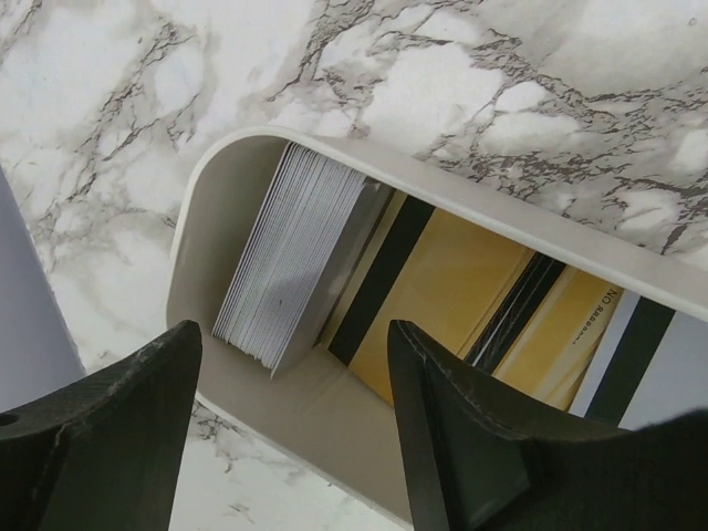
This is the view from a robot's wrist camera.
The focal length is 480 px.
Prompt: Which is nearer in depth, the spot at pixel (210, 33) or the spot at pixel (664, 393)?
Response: The spot at pixel (664, 393).

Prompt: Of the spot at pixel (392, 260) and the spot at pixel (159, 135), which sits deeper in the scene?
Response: The spot at pixel (159, 135).

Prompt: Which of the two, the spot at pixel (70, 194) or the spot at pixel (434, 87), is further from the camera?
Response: The spot at pixel (70, 194).

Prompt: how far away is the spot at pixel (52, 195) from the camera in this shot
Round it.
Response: 28 cm.

